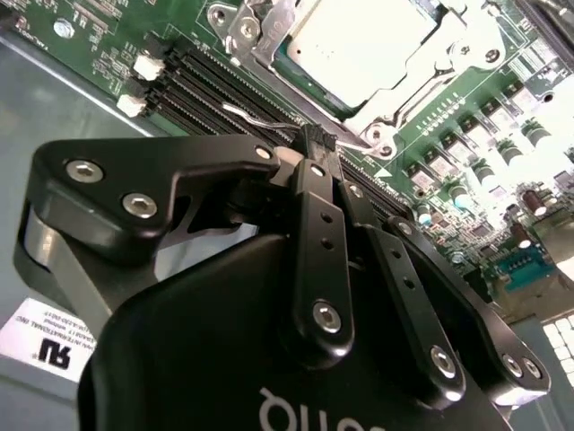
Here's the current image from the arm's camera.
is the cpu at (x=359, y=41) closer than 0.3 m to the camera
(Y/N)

Y

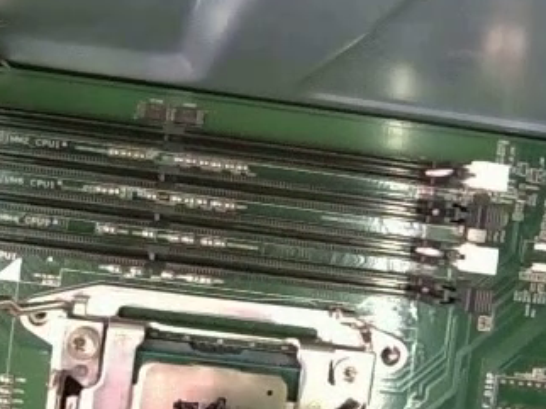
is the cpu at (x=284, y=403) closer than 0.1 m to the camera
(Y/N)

N

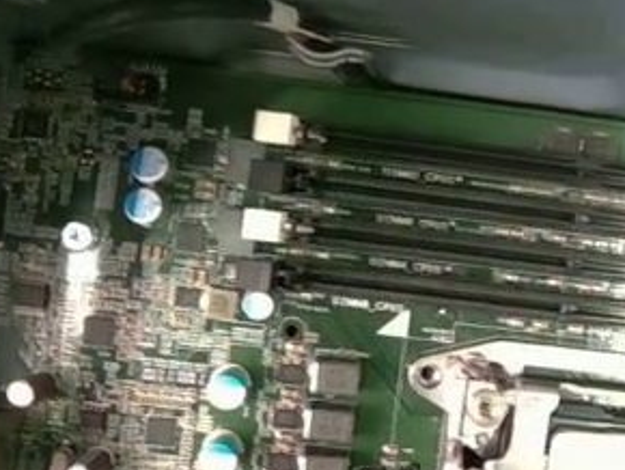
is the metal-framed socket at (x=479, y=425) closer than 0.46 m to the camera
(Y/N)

Y

